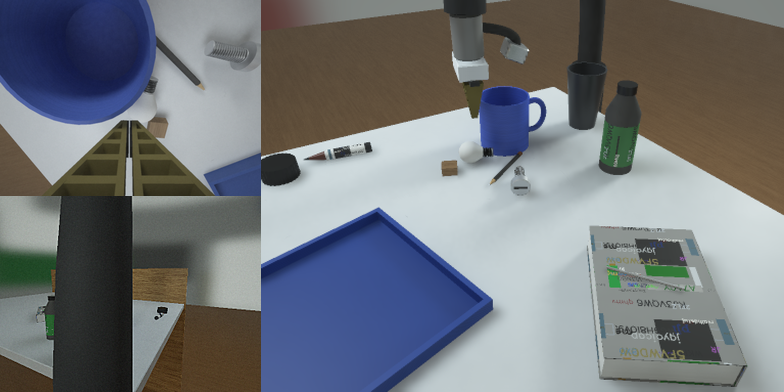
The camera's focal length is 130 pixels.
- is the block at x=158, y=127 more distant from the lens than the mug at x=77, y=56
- Yep.
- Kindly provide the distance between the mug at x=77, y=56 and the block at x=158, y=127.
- 13.5 cm.
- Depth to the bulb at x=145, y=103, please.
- 14.5 cm.
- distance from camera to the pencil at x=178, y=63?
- 15.4 cm.
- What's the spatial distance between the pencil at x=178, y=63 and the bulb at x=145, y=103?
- 6.2 cm.
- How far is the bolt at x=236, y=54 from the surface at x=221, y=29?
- 3.5 cm.
